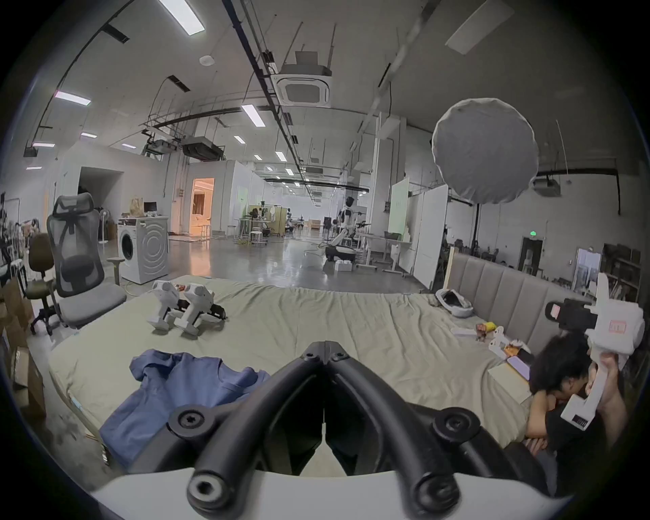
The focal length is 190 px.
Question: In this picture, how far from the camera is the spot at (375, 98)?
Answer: Approx. 3.65 metres.

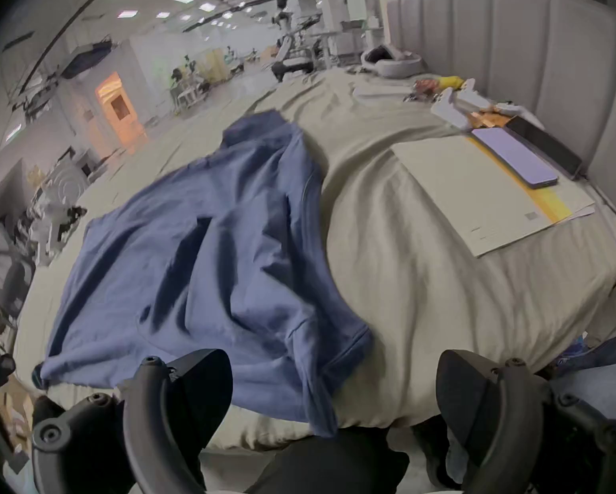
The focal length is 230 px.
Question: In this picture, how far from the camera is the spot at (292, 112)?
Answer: Approx. 0.48 metres.

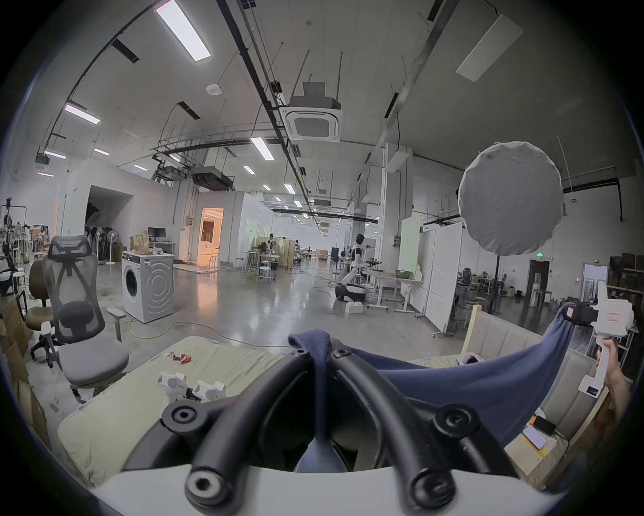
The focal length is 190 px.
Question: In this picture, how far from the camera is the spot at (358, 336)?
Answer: Approx. 2.49 metres.

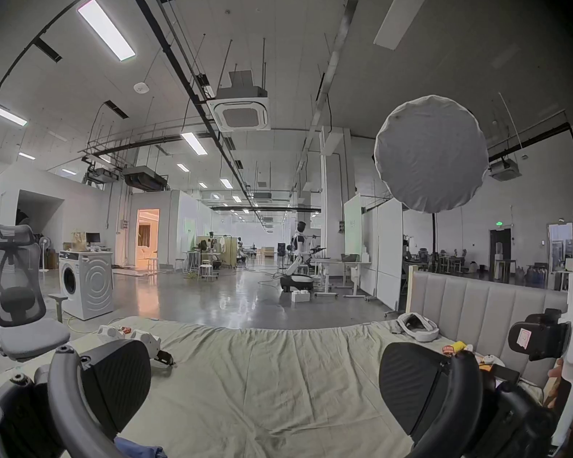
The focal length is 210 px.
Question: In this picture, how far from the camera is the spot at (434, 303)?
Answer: Approx. 0.99 metres.

